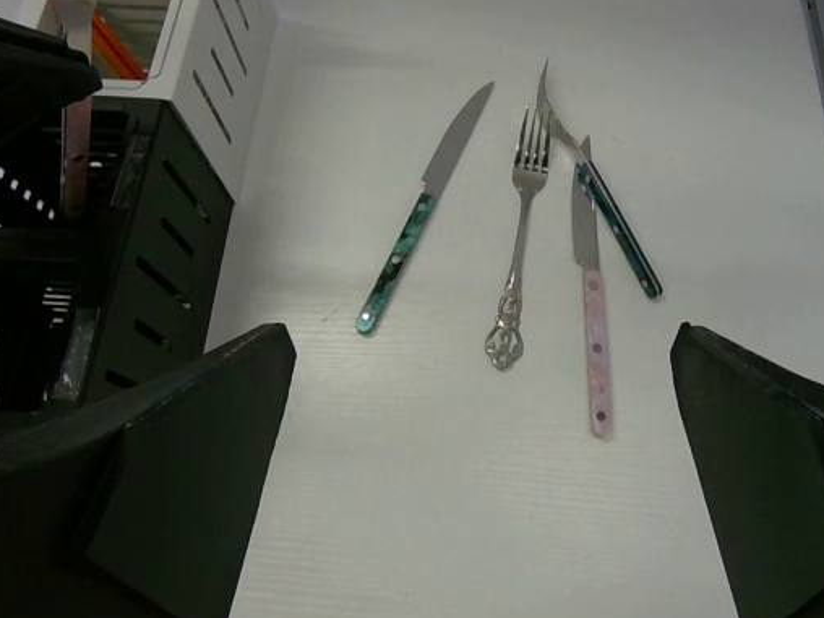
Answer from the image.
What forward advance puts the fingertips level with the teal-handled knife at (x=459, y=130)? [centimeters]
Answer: 32.3 centimeters.
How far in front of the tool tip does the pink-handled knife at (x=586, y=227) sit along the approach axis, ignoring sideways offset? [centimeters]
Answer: 24.3 centimeters.
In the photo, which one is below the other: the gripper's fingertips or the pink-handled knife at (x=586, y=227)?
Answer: The gripper's fingertips.
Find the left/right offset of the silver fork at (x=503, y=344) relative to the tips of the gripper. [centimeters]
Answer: Right: 1.7 centimeters.
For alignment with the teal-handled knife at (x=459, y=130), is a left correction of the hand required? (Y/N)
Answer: Y.
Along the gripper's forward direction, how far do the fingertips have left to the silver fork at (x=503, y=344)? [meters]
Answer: 0.156 meters.
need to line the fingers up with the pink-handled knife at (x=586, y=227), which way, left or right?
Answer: Right.
